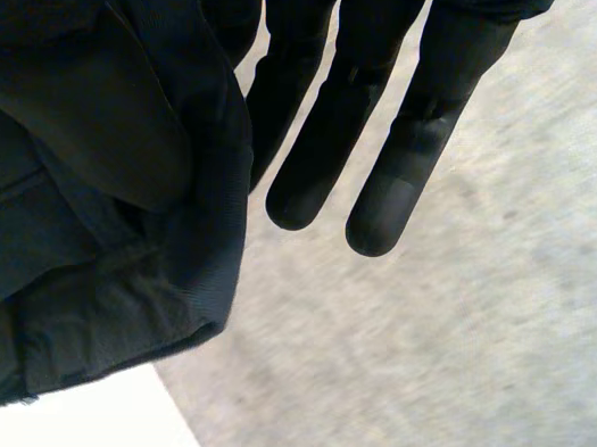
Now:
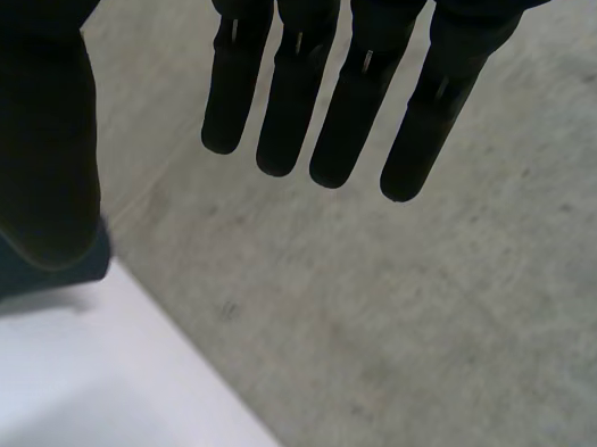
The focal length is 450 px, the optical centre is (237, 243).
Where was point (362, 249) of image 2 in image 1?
[271, 282]
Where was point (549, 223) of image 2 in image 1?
[411, 295]
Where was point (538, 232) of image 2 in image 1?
[401, 300]
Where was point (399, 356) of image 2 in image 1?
[280, 368]
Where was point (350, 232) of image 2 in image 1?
[265, 266]
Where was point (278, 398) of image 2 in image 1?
[184, 380]
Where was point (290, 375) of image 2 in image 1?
[197, 365]
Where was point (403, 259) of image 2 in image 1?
[299, 297]
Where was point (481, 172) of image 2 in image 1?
hidden
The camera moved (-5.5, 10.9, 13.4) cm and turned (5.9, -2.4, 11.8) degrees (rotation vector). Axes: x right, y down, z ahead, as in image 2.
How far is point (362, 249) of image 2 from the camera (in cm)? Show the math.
Same point in image 1: (271, 282)
Lens distortion: small
Corrected for the turn = (271, 282) rotated by (-5.9, 2.4, -11.8) degrees = (303, 319)
Disparity in y = 319 - 249 = 70 px
Pixels from centre = 319 - 243 = 76 px
Depth = (focal length × move down - pixels from centre × move ahead) / disparity = (450 × 10.9 - 76 × 13.4) / 70 = (4905 - 1018.4) / 70 = 3886.6 / 70 = 55.5 cm
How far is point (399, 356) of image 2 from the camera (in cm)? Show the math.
Same point in image 1: (280, 368)
Lens distortion: small
Corrected for the turn = (280, 368) rotated by (-5.9, 2.4, -11.8) degrees = (331, 406)
Disparity in x = 331 - 399 = -68 px
Pixels from centre = 331 - 237 = 94 px
Depth = (focal length × move right - pixels from centre × move ahead) / disparity = (450 × (-5.5) - 94 × 13.4) / (-68) = (-2475 - 1259.6) / (-68) = -3734.6 / (-68) = 54.9 cm
